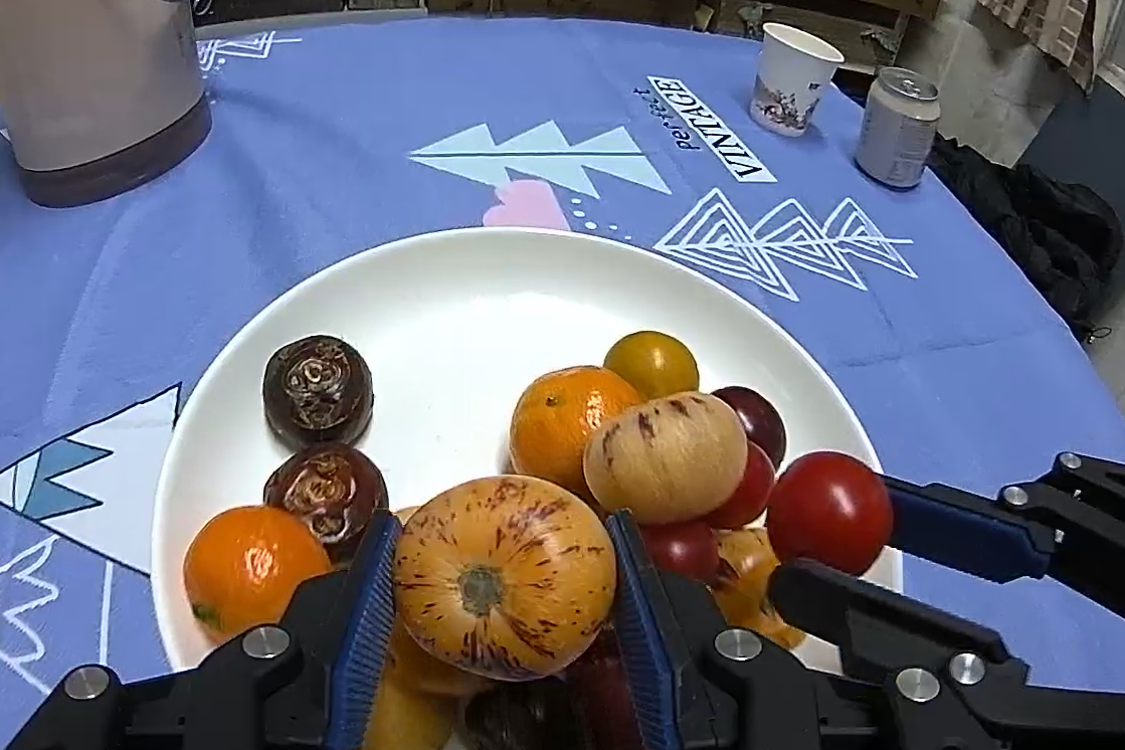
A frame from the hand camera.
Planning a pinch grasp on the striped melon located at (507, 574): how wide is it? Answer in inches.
About 1.5 in across.

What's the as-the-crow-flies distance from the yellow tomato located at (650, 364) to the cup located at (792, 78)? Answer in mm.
That's roughly 361 mm.

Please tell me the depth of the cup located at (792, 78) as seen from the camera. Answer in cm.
42.4 cm.

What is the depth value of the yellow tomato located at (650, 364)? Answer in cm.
21.9 cm from the camera.

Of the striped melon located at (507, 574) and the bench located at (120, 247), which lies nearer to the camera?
It's the striped melon.

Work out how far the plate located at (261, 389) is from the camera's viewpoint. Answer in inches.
Around 8.6 in.

